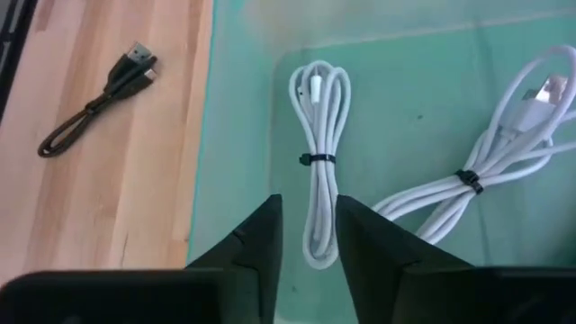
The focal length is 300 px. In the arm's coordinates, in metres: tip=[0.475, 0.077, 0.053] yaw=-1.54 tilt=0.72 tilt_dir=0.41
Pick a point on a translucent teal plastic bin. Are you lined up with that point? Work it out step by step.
Translucent teal plastic bin: at (433, 55)
Spot straight below the gripper: (337, 222)
Offset right in the image ~ 0.061 m
Offset up in the image ~ 0.095 m
Image right, in the arm's axes = (cos(yaw), sin(yaw)) = (cos(-1.54), sin(-1.54)) = (0.031, -1.000)
Image up, in the arm's axes = (-sin(yaw), cos(yaw)) = (1.000, 0.031)
Move = offset right * image right + offset up * image up = 0.061 * (0.031, -1.000) + 0.095 * (1.000, 0.031) = (0.097, -0.058) m
Goal = tip + move = (0.475, 0.077) + (0.097, -0.058) = (0.572, 0.019) m
Length of the move = sqrt(0.097**2 + (-0.058)**2) = 0.113 m
Lined up (within 0.02 m)? 0.113 >= 0.02, so no
